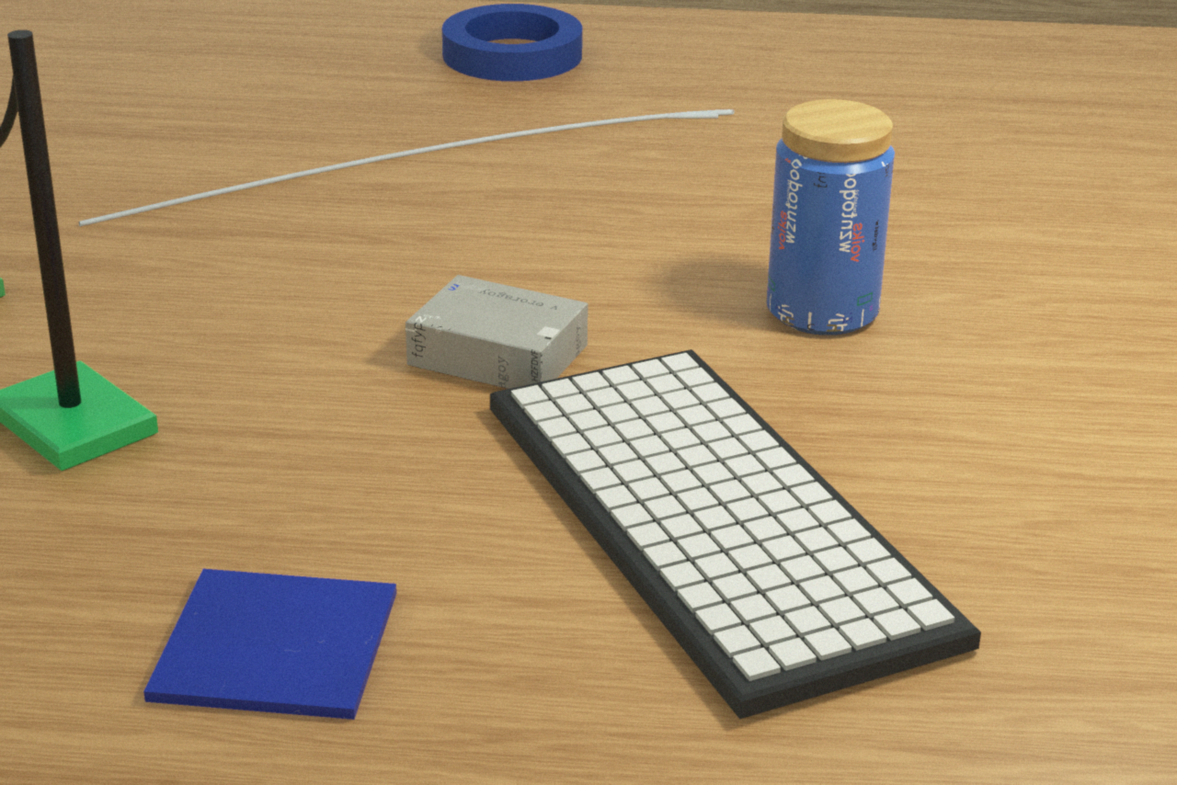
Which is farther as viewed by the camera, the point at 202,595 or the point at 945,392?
the point at 945,392

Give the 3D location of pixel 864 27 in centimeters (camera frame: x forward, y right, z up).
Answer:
(171.5, 23.4, 30.9)

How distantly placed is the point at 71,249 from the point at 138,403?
23.9 centimetres

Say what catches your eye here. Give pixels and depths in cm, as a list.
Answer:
- keyboard (730,533): 102.6 cm
- jar (829,216): 119.7 cm

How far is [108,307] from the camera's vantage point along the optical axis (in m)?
1.264

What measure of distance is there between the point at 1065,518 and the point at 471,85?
69.3 centimetres

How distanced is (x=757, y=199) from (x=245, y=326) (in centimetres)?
38.1

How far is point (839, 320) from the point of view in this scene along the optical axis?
1.233 meters

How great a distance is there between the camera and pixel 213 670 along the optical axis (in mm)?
943

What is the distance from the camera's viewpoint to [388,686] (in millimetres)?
944

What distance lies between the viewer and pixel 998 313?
4.170ft

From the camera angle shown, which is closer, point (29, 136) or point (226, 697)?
point (226, 697)

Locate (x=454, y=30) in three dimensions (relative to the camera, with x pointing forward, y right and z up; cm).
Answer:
(162.7, -10.7, 29.0)

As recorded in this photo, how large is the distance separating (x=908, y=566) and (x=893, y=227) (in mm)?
422

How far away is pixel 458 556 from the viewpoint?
1036 millimetres

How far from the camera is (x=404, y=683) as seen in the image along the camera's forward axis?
94.6 cm

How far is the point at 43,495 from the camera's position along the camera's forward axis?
42.50 inches

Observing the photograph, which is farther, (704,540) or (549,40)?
(549,40)
